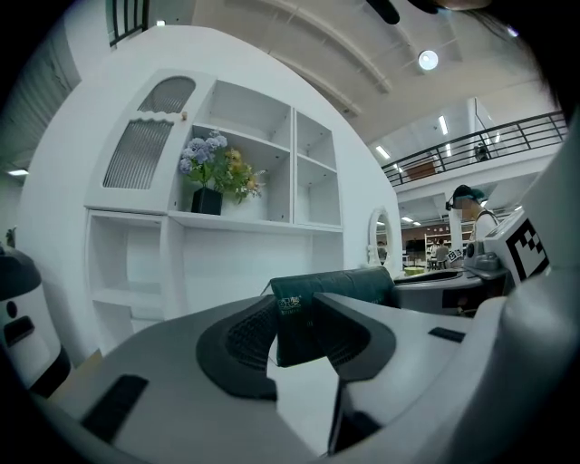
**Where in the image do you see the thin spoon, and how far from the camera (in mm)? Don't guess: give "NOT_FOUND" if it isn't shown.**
NOT_FOUND

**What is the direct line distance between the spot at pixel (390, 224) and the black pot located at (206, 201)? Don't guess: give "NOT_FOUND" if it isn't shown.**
roughly 1730 millimeters

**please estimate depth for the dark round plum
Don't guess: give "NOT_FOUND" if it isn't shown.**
NOT_FOUND

